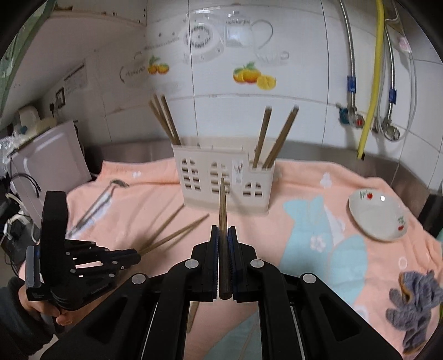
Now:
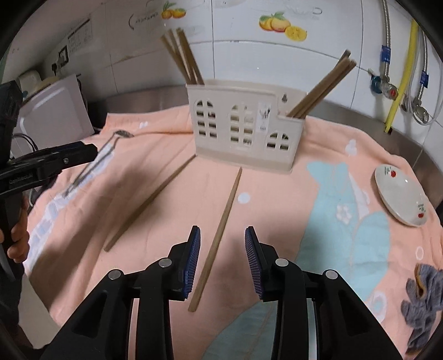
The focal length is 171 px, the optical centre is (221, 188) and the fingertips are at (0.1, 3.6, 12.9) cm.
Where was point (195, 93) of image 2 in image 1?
[180, 153]
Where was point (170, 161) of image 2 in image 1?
[163, 210]
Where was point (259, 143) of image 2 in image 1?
[237, 193]
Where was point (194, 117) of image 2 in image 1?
[180, 173]
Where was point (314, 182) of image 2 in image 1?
[289, 220]
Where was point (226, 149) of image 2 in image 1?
[209, 199]
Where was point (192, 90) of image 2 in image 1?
[177, 150]
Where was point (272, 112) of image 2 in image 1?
[244, 167]
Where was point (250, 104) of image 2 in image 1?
[225, 162]
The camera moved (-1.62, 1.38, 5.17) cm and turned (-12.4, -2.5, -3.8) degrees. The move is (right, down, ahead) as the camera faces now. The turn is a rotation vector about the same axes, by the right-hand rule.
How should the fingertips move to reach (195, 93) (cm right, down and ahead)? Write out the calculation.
Match in image 1: (180, 153)
Lens distortion: too large to triangulate
Depth ~ 23.7 cm
Right of the camera ~ -4.0 cm
Down from the camera ~ -14.9 cm
From the fingertips = (right, down, depth) - fingertips = (-4.0, -14.9, 23.7) - (0.1, 3.6, 12.9) = (-4.1, -18.5, 10.8) cm
If I closed now, would that point be between the fingertips? no
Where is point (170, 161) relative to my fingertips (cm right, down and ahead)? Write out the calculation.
Match in image 1: (163, 210)
Lens distortion: small
Corrected for the turn = (163, 210) rotated by (12.4, 2.5, 3.8) degrees = (171, 169)
Shift in y = 169 - 161 = 8 px, too small to triangulate
Depth ~ 32.1 cm
Right of the camera ~ -9.9 cm
Down from the camera ~ -5.3 cm
From the fingertips = (right, down, depth) - fingertips = (-9.9, -5.3, 32.1) - (0.1, 3.6, 12.9) = (-10.0, -8.9, 19.2) cm
If I closed now, would that point be between the fingertips? no
